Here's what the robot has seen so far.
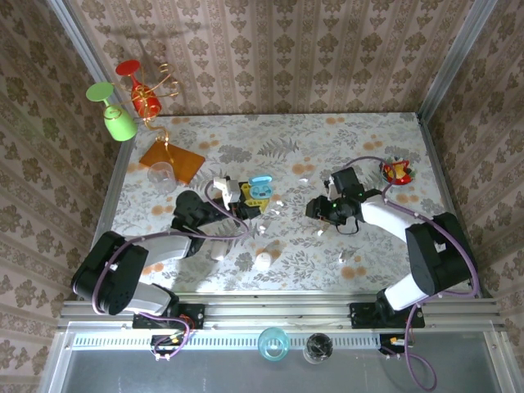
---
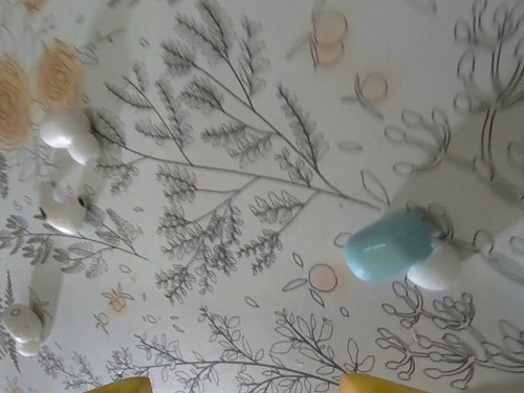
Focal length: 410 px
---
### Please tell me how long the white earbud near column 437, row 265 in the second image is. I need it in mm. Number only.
13

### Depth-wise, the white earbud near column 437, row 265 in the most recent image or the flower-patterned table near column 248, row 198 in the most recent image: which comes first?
white earbud

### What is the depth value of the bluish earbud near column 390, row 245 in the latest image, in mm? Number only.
103

